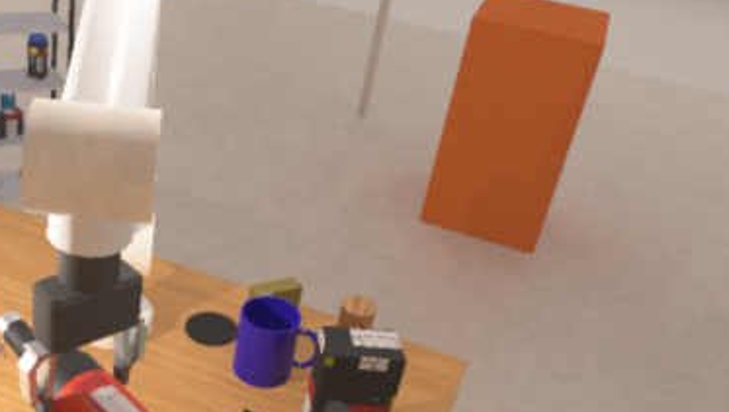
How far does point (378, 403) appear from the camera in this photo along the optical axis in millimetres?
1161

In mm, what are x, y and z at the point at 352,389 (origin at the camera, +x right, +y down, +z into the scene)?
(-16, 235, 1143)

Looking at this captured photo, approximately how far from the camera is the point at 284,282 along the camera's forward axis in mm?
1390

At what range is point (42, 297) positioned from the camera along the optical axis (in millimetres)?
719

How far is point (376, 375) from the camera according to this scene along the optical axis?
1.137 metres

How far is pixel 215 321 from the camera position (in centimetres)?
139.7

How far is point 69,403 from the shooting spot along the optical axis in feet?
2.542

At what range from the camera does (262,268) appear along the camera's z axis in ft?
9.438

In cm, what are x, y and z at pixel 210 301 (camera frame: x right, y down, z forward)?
(-25.4, 15.9, 144.7)

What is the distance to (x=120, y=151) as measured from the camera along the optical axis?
66.2cm

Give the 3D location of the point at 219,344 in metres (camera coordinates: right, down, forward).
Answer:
(-0.221, 0.214, 1.348)

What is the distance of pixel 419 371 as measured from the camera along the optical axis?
1.401 meters
